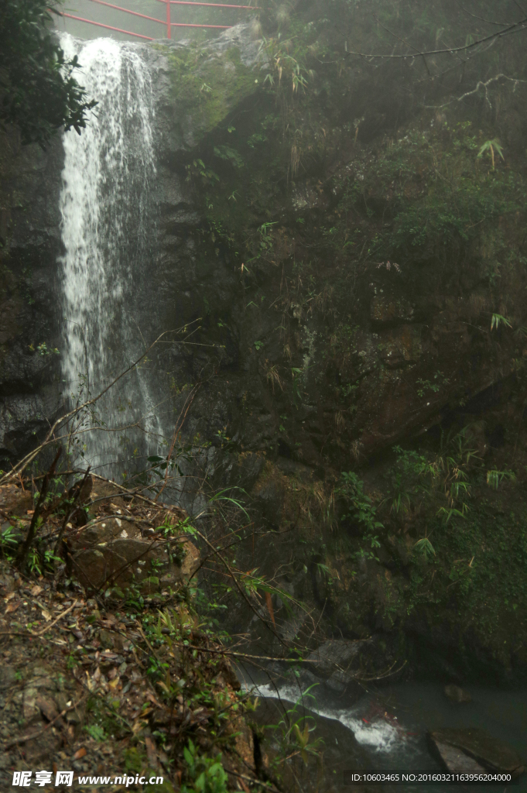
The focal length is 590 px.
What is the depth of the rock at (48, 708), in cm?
295.0
